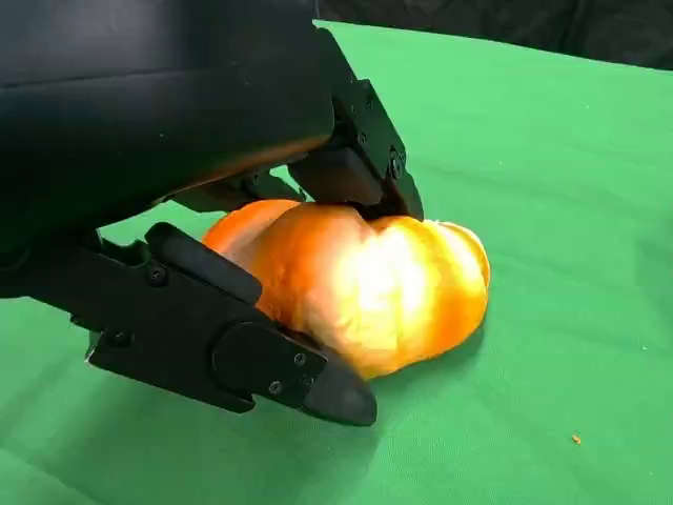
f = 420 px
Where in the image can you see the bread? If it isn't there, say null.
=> <389, 289>
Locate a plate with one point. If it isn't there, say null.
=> null
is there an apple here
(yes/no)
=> No.
